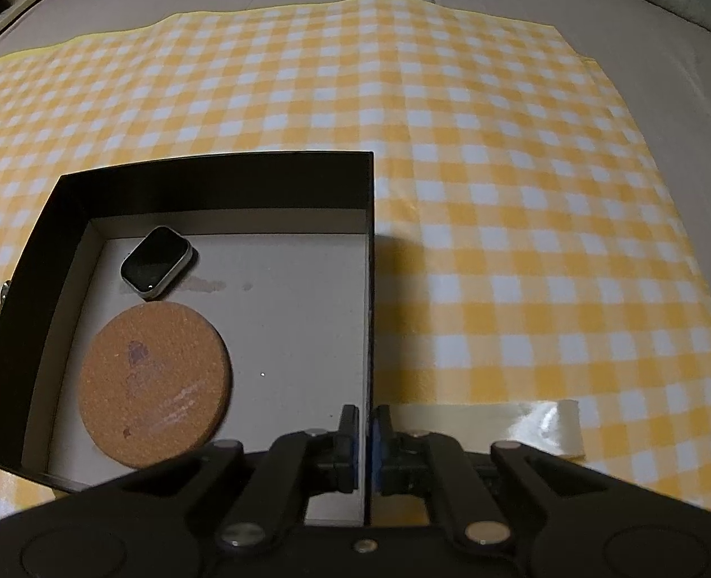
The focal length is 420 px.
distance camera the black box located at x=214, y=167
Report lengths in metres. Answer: Around 0.203 m.
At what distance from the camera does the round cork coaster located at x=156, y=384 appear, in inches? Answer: Around 7.5 in.
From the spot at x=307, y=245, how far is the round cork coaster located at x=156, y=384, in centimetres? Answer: Around 11.5 cm.
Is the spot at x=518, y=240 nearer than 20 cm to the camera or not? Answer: No.
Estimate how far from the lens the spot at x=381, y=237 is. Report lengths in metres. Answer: Around 0.246 m.
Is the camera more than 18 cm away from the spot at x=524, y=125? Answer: Yes.
